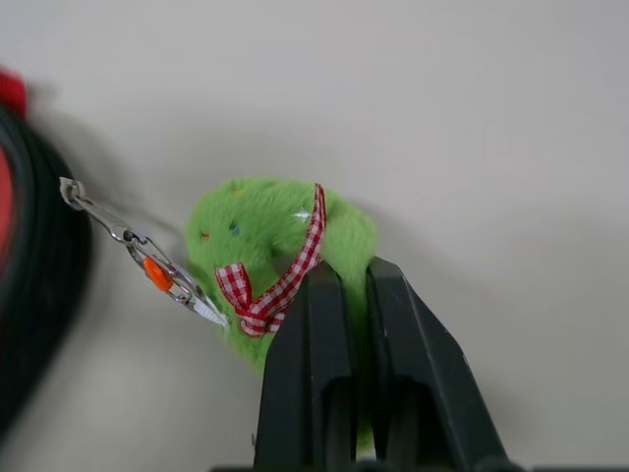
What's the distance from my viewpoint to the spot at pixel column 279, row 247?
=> 108 millimeters.
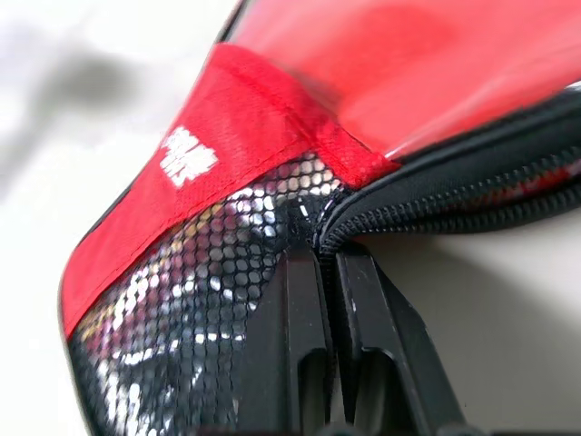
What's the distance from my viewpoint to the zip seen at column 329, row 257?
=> 82 millimeters.
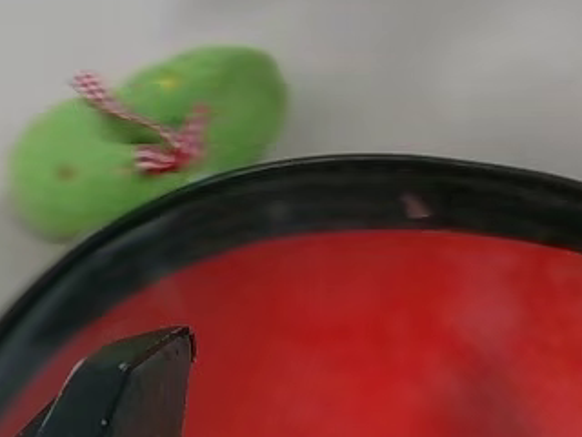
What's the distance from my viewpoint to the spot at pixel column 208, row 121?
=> 208 millimeters.
